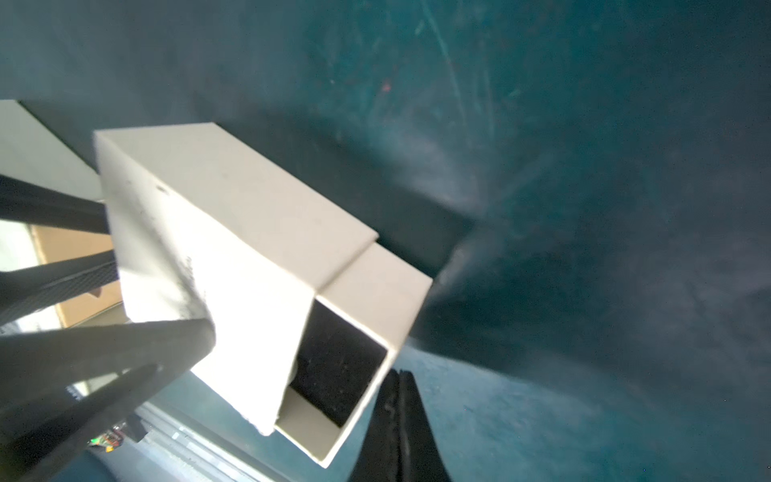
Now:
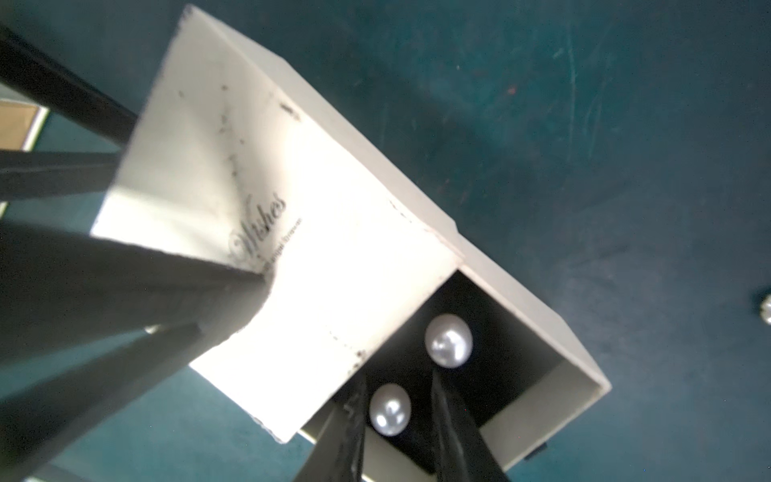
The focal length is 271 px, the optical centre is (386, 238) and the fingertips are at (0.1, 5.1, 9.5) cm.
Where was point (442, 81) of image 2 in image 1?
[325, 100]
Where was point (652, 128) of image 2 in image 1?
[559, 75]
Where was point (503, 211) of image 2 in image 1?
[419, 214]
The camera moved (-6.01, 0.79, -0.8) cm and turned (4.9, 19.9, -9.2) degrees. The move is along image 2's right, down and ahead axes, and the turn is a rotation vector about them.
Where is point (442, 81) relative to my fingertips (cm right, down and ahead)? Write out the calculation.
Same point in image 1: (325, 100)
Lens distortion: small
With the camera's turn undone = (325, 100) rotated by (-4.9, -19.9, 9.2) degrees = (244, 95)
Shift in x = 244 - 442 = -198 px
Pixels from centre = 244 - 386 = -142 px
Depth = (focal length * move right - pixels from centre * move ahead) / shift = (271 * (-6.01) - (-142) * (-0.8)) / (-198) = (-1628.71 - 113.6) / (-198) = -1742.31 / (-198) = 8.8 cm
Right of the camera ~ 1.8 cm
Down from the camera ~ -4.8 cm
From the fingertips = (right, down, depth) - fingertips = (1.8, -4.8, 8.8) - (0.1, 5.1, 9.5) = (1.7, -9.9, -0.7) cm
Between the fingers? no
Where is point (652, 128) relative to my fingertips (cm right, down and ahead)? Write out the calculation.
Same point in image 1: (559, 75)
Lens distortion: small
With the camera's turn undone = (559, 75) rotated by (-4.9, -19.9, 9.2) degrees = (460, 143)
Shift in x = 460 - 652 = -192 px
Pixels from centre = 460 - 386 = 74 px
Depth = (focal length * move right - pixels from centre * move ahead) / shift = (271 * (-6.01) - 74 * (-0.8)) / (-192) = (-1628.71 - (-59.2)) / (-192) = -1569.51 / (-192) = 8.2 cm
Right of the camera ~ 8.1 cm
Down from the camera ~ -3.1 cm
From the fingertips = (right, down, depth) - fingertips = (8.1, -3.1, 8.2) - (0.1, 5.1, 9.5) = (8.0, -8.2, -1.3) cm
Between the fingers? no
